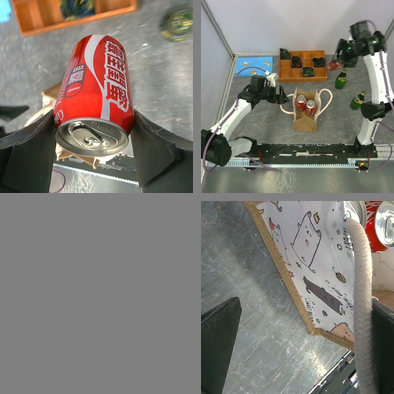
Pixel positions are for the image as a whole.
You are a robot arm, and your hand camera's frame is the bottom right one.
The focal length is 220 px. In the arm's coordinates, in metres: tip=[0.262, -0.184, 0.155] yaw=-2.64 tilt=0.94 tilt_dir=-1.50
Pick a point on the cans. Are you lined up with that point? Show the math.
Cans: at (388, 222)
Going straight down, the gripper lands at: (245, 282)
Gap right in the picture ≈ 0.127 m
Gap up in the picture ≈ 0.068 m
Picture right, in the arm's axes = (cos(yaw), sin(yaw)) = (cos(-2.64), sin(-2.64)) = (-0.877, -0.481)
Picture up, in the arm's axes = (-sin(yaw), cos(yaw)) = (0.481, -0.877)
Move = gap right * picture right + gap up * picture up = 0.127 * (-0.877, -0.481) + 0.068 * (0.481, -0.877) = (-0.079, -0.121) m
Target = tip + move = (0.262, -0.184) + (-0.079, -0.121) = (0.183, -0.305) m
Length of the move = sqrt((-0.079)^2 + (-0.121)^2) = 0.145 m
Lined up (within 0.02 m)? 0.145 >= 0.02, so no
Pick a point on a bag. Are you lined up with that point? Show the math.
Bag: at (310, 245)
Going straight down, the gripper lands at: (245, 282)
Gap right in the picture ≈ 0.037 m
Gap up in the picture ≈ 0.042 m
Picture right, in the arm's axes = (cos(yaw), sin(yaw)) = (cos(-2.64), sin(-2.64)) = (-0.877, -0.481)
Picture up, in the arm's axes = (-sin(yaw), cos(yaw)) = (0.481, -0.877)
Move = gap right * picture right + gap up * picture up = 0.037 * (-0.877, -0.481) + 0.042 * (0.481, -0.877) = (-0.012, -0.055) m
Target = tip + move = (0.262, -0.184) + (-0.012, -0.055) = (0.250, -0.239) m
Length of the move = sqrt((-0.012)^2 + (-0.055)^2) = 0.056 m
Lined up (within 0.02 m)? 0.056 >= 0.02, so no
